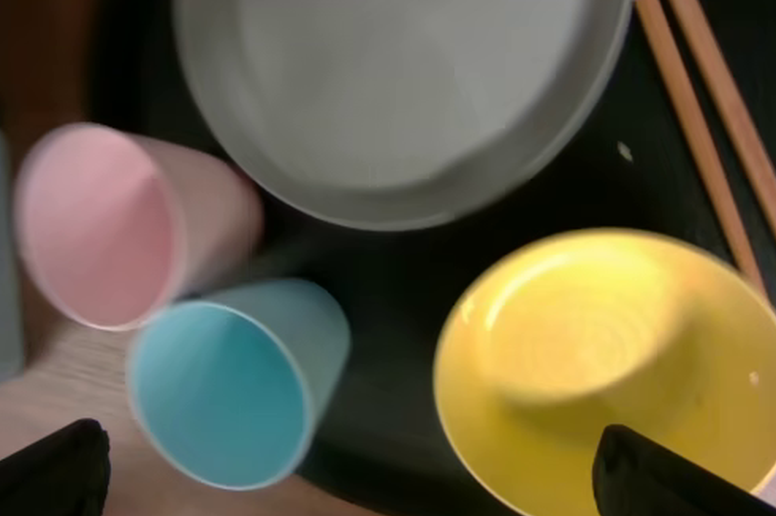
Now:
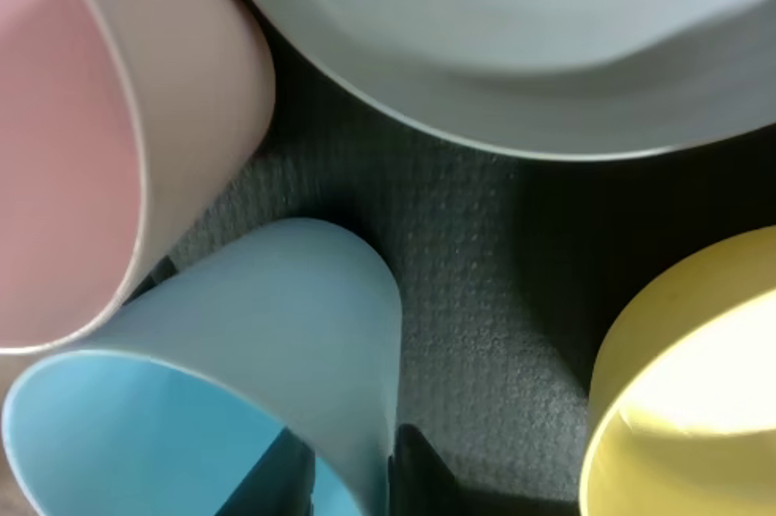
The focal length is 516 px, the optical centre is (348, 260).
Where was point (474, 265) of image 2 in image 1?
[388, 301]
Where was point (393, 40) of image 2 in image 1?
[317, 179]
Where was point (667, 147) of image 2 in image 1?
[454, 215]
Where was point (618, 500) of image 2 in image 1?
[488, 442]
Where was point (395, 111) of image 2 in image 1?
[316, 214]
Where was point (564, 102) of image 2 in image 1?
[408, 199]
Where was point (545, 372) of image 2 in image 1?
hidden
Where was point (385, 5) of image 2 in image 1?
[311, 162]
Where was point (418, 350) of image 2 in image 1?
[366, 364]
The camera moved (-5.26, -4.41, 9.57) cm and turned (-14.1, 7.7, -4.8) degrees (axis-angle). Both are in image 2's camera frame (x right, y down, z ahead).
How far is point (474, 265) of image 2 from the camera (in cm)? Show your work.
In image 1: (388, 301)
Lens distortion: small
With the camera's turn undone = (388, 301) rotated by (14.1, -7.7, 4.8) degrees = (320, 173)
Disparity in x = 320 − 474 = -154 px
Pixels from centre = 320 − 348 = -28 px
Depth = (focal length × move right − pixels from centre × move ahead) / disparity = (516 × (-5.26) − (-28) × 9.57) / (-154) = (-2714.16 − (-267.96)) / (-154) = -2446.2 / (-154) = 15.9 cm
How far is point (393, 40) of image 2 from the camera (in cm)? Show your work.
In image 1: (317, 179)
Lens distortion: small
With the camera's turn undone = (317, 179) rotated by (14.1, -7.7, 4.8) degrees = (254, 32)
Disparity in x = 254 − 393 = -139 px
Pixels from centre = 254 − 348 = -94 px
Depth = (focal length × move right − pixels from centre × move ahead) / disparity = (516 × (-5.26) − (-94) × 9.57) / (-139) = (-2714.16 − (-899.58)) / (-139) = -1814.58 / (-139) = 13.1 cm
